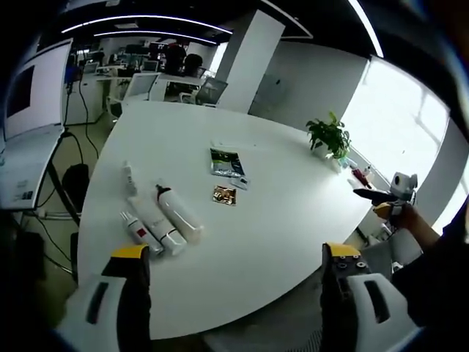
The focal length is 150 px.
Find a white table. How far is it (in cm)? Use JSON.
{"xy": [278, 220], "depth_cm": 42.8}
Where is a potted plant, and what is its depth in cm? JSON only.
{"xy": [329, 135], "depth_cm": 96.2}
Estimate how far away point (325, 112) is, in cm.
228.0
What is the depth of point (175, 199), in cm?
32.2
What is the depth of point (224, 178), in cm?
49.2
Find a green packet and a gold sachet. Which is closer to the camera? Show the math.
Green packet: at (226, 161), depth ≈ 56.2 cm
Gold sachet: at (224, 196), depth ≈ 43.2 cm
Depths: 43.2 < 56.2
Closer: gold sachet
